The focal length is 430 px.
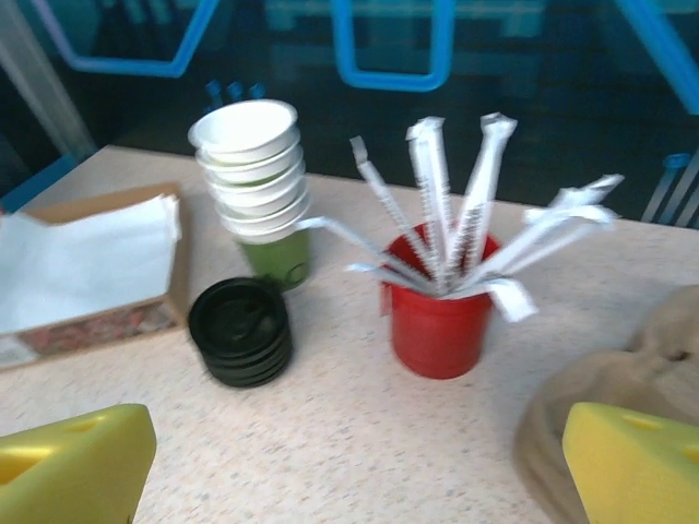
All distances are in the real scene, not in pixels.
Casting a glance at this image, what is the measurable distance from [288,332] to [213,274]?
0.595 feet

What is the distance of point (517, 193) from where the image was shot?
56.0cm

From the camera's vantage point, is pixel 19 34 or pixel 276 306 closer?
pixel 276 306

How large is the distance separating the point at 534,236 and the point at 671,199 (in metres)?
0.34

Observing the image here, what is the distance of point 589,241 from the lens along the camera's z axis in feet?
1.67

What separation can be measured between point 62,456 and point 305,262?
0.40 m

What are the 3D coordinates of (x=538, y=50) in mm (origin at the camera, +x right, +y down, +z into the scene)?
(195, -224, 439)

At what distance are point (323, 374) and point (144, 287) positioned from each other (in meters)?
0.23

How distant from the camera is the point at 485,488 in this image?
13.04 inches

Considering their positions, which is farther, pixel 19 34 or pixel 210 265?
pixel 19 34

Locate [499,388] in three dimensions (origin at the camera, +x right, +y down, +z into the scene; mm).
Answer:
(135, 111, 388)

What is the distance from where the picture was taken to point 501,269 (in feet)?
1.00

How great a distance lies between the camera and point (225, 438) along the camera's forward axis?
1.236 feet

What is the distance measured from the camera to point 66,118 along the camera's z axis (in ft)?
2.47

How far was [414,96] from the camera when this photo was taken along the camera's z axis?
1.705 ft

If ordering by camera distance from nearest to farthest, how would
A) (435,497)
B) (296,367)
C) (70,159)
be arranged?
(435,497)
(296,367)
(70,159)

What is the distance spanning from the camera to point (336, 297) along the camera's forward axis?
0.48 meters
